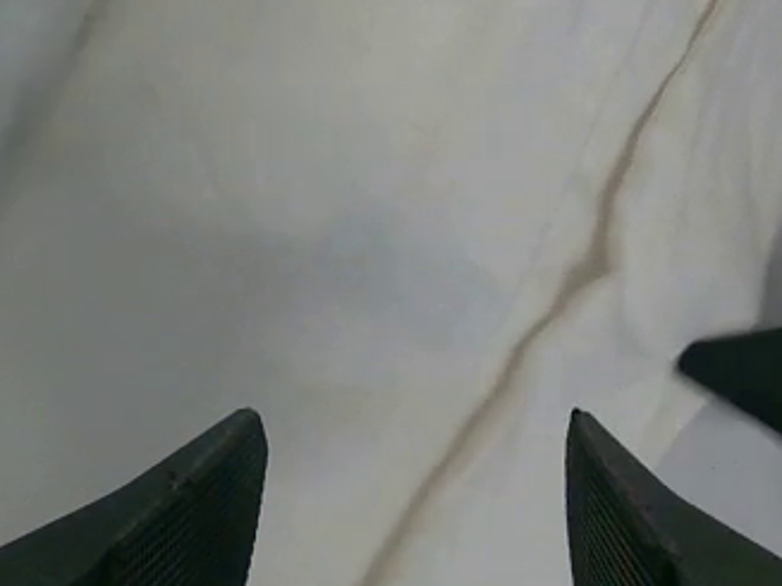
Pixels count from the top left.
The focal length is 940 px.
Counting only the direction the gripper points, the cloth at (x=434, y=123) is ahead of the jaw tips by 11.8 cm.
